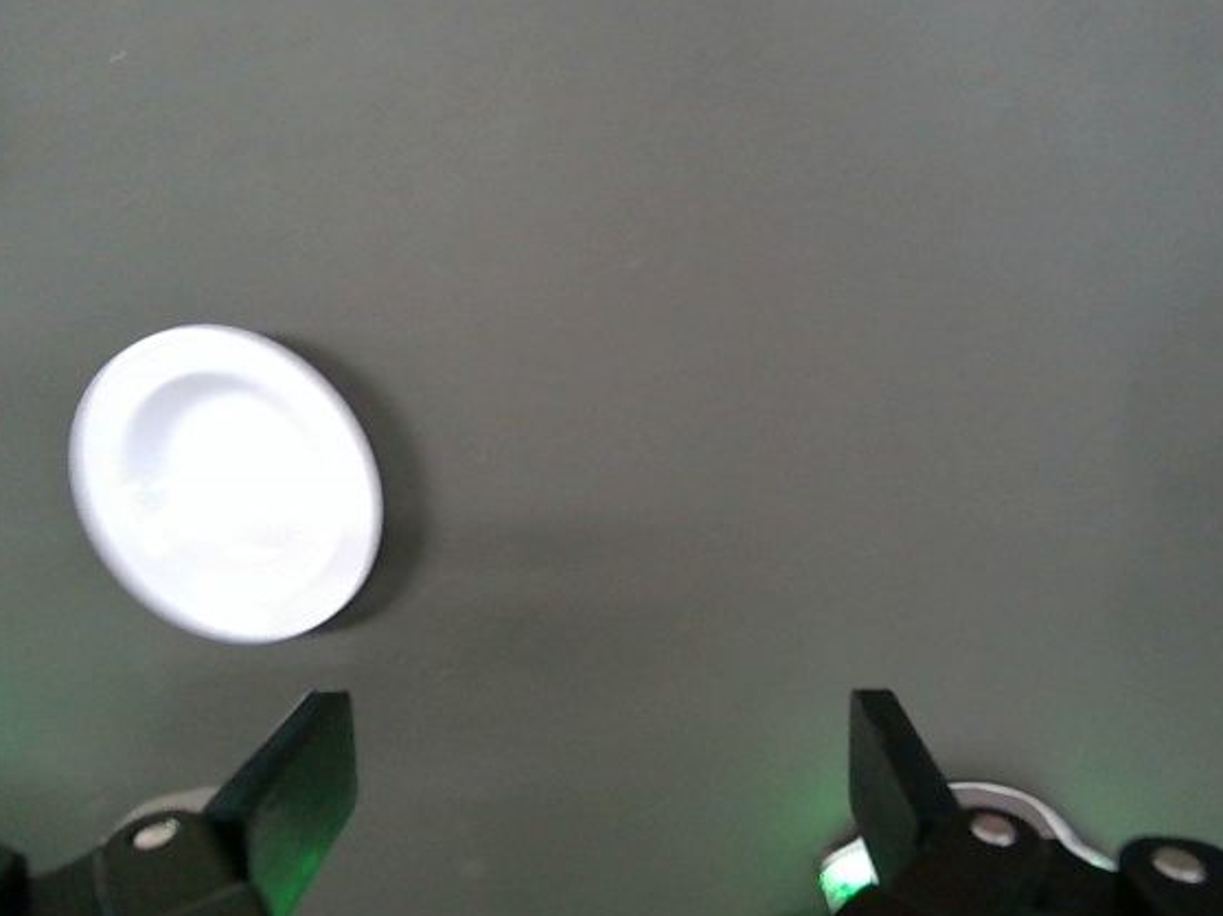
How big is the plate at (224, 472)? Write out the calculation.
Real span ~ 22.2 cm
Edges: (151, 336), (299, 632)
Span in the image = sqrt((299 - 151)**2 + (632 - 336)**2) = 331 px
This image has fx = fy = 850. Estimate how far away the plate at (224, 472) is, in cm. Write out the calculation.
Distance from the camera = focal length * real span / span in the image = 850 * 22.2 / 331 = 57.0 cm
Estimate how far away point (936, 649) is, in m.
0.542
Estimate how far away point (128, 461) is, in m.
0.587
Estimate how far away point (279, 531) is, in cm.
59.7
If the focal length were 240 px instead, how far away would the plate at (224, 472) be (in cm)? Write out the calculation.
Distance from the camera = focal length * real span / span in the image = 240 * 22.2 / 331 = 16.1 cm
